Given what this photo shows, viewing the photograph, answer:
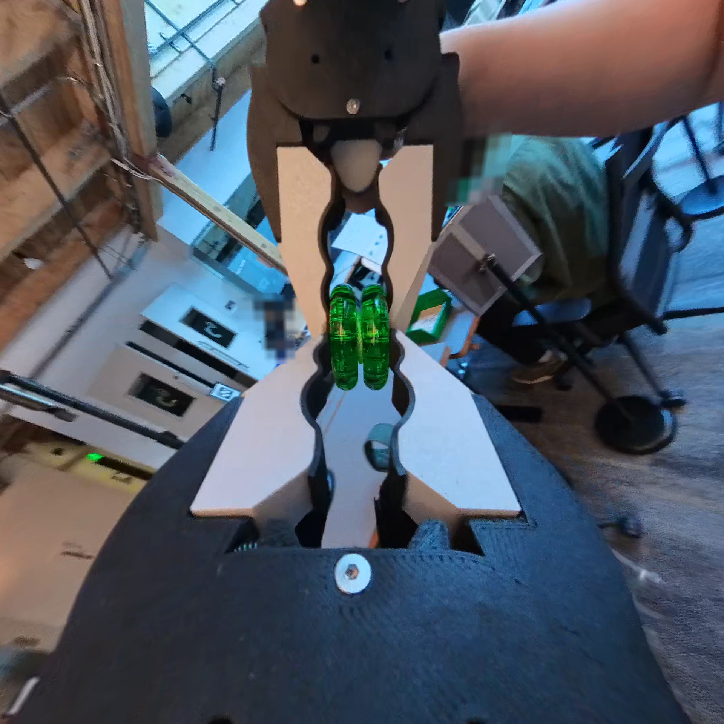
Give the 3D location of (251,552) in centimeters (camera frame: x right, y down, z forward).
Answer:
(-1.9, 3.3, 5.3)

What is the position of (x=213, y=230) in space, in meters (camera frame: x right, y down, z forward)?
(-2.313, -2.059, 4.746)

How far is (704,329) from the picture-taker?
46.57 inches

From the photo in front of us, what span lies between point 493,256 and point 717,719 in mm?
1269

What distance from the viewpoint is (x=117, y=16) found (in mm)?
1903

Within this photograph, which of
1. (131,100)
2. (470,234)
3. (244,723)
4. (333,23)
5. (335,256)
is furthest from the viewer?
(335,256)

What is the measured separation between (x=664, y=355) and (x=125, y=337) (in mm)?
5766

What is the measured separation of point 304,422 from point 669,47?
0.315 metres

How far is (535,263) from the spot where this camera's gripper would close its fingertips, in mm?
1012

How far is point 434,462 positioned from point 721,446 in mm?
1484

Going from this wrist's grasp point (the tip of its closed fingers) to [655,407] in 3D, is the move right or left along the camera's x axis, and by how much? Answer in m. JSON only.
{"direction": "right", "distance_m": 1.102}

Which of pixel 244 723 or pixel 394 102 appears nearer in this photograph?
pixel 244 723

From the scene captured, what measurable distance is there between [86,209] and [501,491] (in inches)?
214.16

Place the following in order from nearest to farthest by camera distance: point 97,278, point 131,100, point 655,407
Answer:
1. point 655,407
2. point 131,100
3. point 97,278

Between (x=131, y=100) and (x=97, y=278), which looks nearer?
(x=131, y=100)

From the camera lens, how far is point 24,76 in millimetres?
2206

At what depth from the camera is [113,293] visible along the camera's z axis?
4458 mm

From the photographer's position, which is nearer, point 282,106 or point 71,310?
point 282,106

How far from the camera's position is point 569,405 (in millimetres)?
1431

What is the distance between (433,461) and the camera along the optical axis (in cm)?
7.3

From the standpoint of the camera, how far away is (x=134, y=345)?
14.963 ft

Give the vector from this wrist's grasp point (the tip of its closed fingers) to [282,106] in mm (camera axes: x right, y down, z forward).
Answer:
(-34, -96, -22)

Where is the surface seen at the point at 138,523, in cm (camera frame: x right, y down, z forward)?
(-4.5, 3.3, 6.1)

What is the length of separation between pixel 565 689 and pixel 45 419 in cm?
584.5

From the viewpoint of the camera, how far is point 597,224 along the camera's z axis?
35.57 inches

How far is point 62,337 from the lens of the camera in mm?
4081

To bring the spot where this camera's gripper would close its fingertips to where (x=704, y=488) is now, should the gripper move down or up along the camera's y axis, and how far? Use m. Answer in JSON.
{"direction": "down", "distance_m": 0.416}
